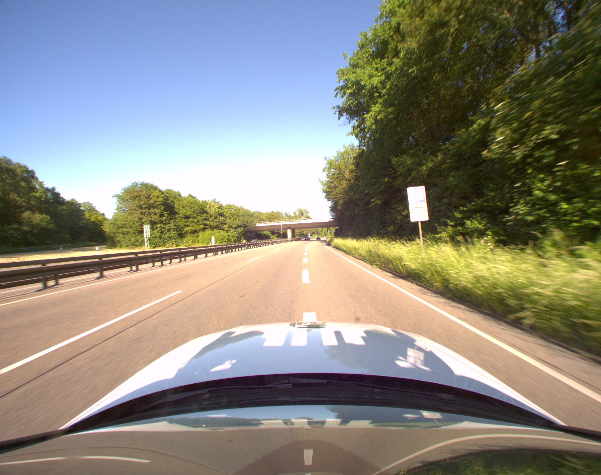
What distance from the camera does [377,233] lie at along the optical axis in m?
22.1

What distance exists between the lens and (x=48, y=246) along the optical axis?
48462mm

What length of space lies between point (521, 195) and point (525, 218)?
969mm

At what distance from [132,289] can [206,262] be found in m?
7.25

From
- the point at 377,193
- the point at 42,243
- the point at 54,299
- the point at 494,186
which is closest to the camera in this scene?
the point at 54,299

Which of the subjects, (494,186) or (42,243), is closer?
(494,186)

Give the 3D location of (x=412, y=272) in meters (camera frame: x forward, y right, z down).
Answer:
(7.82, 3.75, 1.23)

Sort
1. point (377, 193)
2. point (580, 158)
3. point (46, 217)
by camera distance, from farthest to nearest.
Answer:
point (46, 217) > point (377, 193) > point (580, 158)

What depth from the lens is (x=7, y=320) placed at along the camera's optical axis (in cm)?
422

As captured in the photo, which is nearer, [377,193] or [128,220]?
[377,193]

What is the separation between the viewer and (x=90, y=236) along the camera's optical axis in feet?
250

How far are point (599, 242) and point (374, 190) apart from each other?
14419mm

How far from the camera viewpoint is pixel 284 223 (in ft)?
258

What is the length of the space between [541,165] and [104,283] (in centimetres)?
1434

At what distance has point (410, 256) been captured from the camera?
7788 millimetres

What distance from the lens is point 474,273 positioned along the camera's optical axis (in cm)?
435

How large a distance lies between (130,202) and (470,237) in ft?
215

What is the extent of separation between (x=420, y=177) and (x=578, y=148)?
7.92m

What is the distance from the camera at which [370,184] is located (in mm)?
20417

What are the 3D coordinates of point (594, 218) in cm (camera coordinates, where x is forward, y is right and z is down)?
(538, 693, -41)

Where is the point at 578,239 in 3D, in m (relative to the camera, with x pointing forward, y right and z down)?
(5.60, 6.83, 0.07)

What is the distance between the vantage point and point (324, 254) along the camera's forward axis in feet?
64.0
